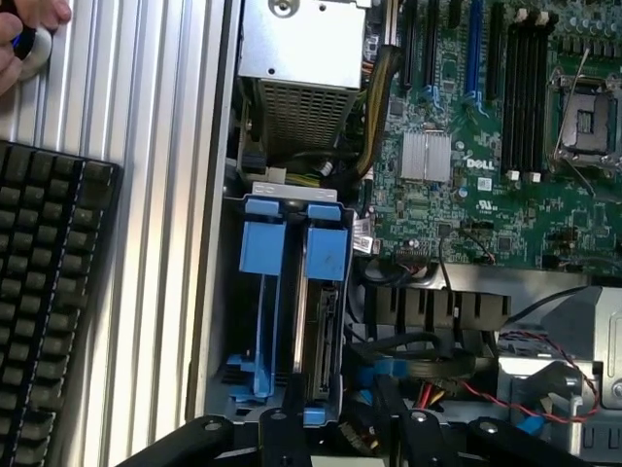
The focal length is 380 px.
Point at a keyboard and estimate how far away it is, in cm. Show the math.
Pixel: (39, 293)
Edge pixels: (58, 153), (58, 413)
Apparent size = 413 - 153 = 260 px
Real size ≈ 21.3 cm
Distance from the camera = focal length × real size / apparent size = 380 × 21.3 / 260 = 31.1 cm
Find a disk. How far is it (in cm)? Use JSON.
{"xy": [320, 344], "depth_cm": 20.2}
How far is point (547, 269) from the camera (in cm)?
34.7
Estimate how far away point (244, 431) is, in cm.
9.4
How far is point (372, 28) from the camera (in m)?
0.342
